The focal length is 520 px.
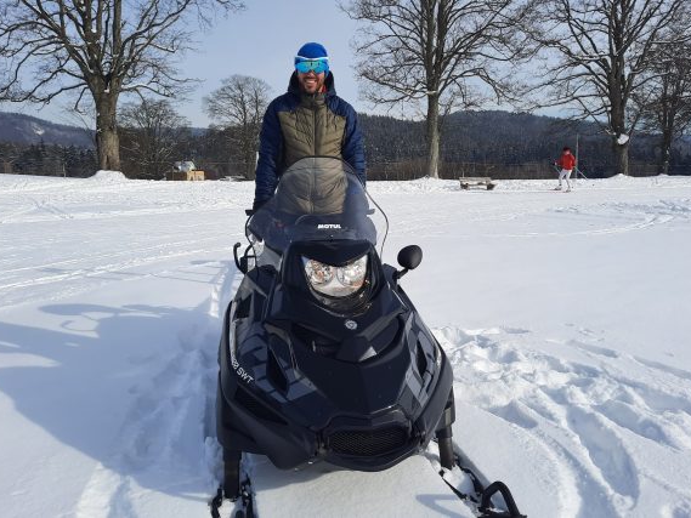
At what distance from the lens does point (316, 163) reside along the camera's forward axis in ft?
10.0

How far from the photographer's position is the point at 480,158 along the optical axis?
6625cm

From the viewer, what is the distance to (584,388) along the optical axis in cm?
322

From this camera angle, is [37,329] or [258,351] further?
[37,329]

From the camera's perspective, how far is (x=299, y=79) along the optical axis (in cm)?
361

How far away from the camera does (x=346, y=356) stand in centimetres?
212

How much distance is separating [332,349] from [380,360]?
0.21m

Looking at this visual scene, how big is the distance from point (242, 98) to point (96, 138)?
33696 millimetres

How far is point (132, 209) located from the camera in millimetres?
14120

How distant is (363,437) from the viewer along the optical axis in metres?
2.04

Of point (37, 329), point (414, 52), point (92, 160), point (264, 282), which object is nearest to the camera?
point (264, 282)

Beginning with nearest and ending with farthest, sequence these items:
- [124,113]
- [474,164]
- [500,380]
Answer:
[500,380]
[474,164]
[124,113]

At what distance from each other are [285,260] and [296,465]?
898mm

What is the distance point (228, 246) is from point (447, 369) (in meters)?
7.13

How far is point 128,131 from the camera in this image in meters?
50.9

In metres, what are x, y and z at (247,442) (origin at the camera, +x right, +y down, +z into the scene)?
(-0.41, 0.76, 2.18)

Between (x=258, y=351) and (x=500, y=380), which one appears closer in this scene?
(x=258, y=351)

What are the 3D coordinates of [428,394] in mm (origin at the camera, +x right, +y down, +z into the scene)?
(347, 570, 2188)

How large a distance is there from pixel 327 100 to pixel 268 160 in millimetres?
592

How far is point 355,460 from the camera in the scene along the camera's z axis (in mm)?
2027

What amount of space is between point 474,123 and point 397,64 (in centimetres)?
697

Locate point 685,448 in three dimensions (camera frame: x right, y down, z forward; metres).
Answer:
(1.68, 0.94, 2.56)

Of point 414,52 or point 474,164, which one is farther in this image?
point 474,164
